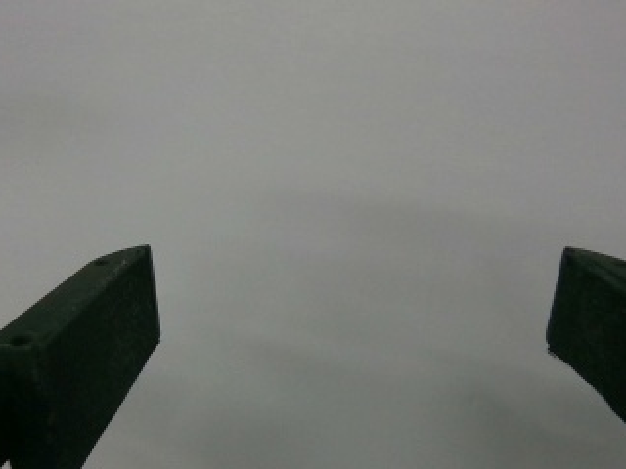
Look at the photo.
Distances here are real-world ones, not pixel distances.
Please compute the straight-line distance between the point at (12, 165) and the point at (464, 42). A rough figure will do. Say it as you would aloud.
two hundred thirty-three millimetres

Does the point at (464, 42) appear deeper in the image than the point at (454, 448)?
yes

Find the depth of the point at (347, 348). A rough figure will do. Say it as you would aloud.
one hundred twenty-two millimetres

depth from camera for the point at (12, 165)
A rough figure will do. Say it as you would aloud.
one hundred ninety millimetres

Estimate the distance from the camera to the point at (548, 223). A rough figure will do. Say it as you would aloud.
one hundred forty-six millimetres

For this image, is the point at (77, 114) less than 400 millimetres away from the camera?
yes

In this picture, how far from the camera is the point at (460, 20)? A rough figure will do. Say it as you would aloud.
two hundred forty-eight millimetres

